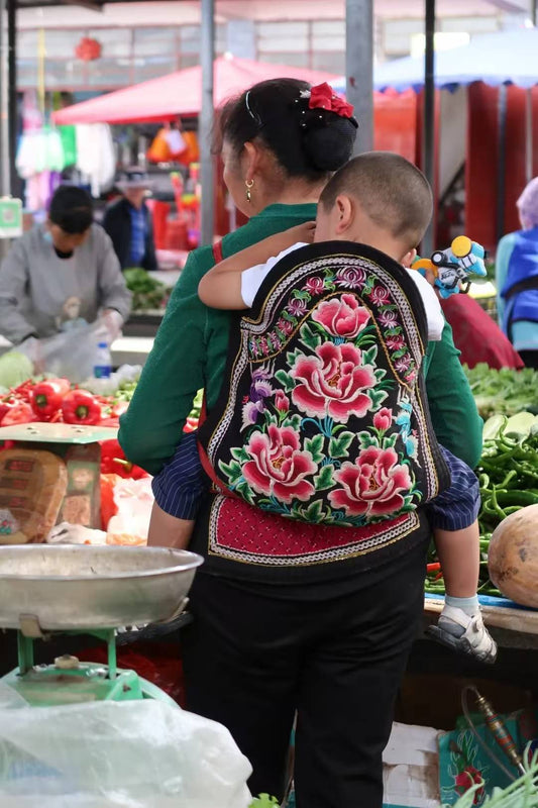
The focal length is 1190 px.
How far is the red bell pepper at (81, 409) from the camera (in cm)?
437.1
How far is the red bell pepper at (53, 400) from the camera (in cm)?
446.5
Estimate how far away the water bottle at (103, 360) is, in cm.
650.8
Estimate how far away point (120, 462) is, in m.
4.16
